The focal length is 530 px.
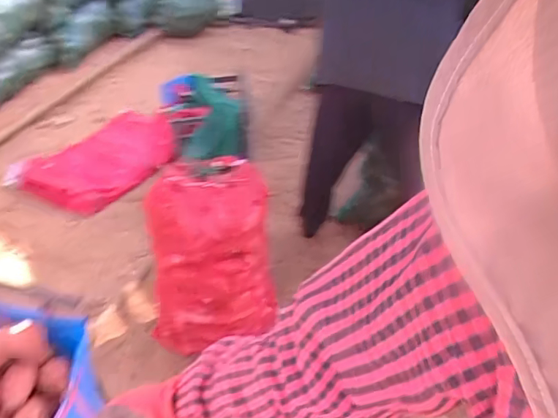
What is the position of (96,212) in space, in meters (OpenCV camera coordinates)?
(-0.873, 0.016, 2.525)

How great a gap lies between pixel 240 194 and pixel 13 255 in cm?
119.8

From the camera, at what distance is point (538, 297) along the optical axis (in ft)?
0.72

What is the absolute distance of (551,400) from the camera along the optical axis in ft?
0.70

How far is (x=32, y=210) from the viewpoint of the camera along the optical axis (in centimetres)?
238.5

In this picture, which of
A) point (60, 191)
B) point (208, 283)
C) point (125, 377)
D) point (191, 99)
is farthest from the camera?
point (191, 99)

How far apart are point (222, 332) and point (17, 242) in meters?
1.10

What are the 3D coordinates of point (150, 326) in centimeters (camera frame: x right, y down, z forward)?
(-43.8, 40.0, 180.0)

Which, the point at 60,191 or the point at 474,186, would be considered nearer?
the point at 474,186

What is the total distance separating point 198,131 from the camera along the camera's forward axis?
103.61 inches

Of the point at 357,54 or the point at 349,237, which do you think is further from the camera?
the point at 349,237

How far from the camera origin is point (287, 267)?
2098 mm

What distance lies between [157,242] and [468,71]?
4.292 feet

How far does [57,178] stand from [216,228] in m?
1.54

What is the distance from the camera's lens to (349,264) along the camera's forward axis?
37.4cm

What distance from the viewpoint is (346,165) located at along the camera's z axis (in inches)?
83.24

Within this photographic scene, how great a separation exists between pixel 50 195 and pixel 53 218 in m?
0.22

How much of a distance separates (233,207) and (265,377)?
3.109 ft

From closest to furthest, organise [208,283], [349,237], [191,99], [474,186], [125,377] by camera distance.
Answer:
[474,186]
[208,283]
[125,377]
[349,237]
[191,99]

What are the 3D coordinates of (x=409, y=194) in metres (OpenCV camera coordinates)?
(0.468, -0.053, 1.890)

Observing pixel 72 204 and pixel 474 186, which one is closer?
pixel 474 186

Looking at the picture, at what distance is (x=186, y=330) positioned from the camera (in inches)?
65.00

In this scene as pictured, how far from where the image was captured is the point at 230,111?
2.77 metres
